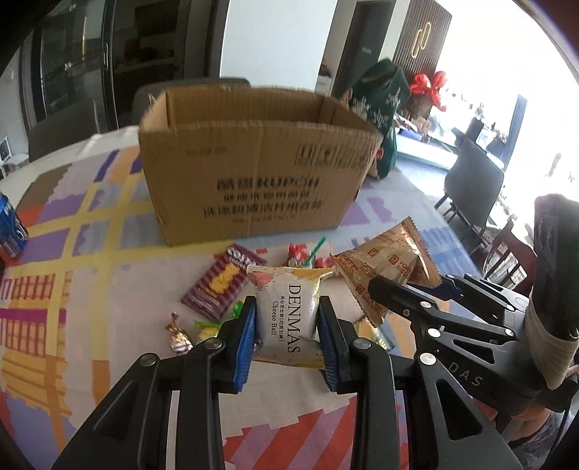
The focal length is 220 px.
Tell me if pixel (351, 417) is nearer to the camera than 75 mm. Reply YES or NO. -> NO
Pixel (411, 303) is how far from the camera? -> 120 mm
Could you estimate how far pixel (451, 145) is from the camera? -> 2429 mm
